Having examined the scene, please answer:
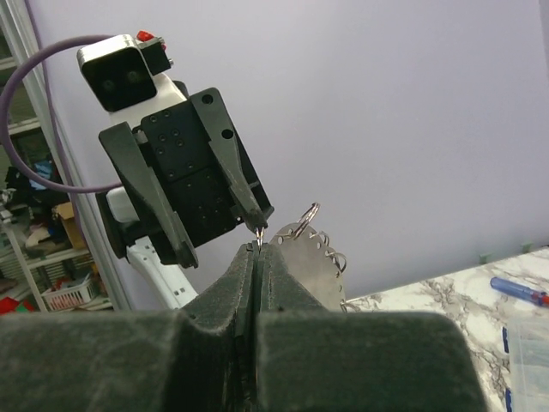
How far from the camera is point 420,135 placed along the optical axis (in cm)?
73.1

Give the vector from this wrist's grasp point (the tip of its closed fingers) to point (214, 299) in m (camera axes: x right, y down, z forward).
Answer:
(-0.010, 0.003, -0.065)

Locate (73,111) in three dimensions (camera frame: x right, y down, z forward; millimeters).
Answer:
(-418, -199, 682)

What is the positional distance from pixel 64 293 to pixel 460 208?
8.100ft

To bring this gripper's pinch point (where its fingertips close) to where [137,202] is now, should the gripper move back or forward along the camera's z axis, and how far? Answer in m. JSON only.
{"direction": "forward", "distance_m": 0.072}

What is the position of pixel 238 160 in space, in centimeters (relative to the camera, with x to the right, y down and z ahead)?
(-2.4, -3.0, 21.0)

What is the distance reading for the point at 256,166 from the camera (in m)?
0.732

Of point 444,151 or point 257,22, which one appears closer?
point 257,22

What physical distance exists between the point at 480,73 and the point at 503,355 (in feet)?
1.838

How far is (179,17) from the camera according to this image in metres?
0.657

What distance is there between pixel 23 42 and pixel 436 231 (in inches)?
36.45

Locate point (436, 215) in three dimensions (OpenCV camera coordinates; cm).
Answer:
(36.6, 1.5, 77.1)

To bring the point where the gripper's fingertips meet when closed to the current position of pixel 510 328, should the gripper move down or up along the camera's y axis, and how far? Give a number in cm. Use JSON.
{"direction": "down", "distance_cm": 15.1}

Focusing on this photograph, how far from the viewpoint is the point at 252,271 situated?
0.352 feet

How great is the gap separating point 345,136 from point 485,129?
31.4cm

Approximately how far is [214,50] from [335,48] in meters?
0.248

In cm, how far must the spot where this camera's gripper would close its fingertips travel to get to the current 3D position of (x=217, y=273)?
66.3

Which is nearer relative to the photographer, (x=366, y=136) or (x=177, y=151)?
(x=177, y=151)

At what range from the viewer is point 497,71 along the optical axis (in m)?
0.709

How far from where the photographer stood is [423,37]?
68.8cm

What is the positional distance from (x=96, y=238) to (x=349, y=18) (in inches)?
27.53

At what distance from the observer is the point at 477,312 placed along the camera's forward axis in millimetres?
588

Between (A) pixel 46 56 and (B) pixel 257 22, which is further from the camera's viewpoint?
(B) pixel 257 22

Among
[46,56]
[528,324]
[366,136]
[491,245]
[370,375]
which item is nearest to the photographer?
[370,375]

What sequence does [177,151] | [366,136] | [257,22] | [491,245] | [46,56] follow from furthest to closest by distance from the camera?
1. [491,245]
2. [366,136]
3. [257,22]
4. [46,56]
5. [177,151]

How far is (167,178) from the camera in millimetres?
239

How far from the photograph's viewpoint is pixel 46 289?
7.865 feet
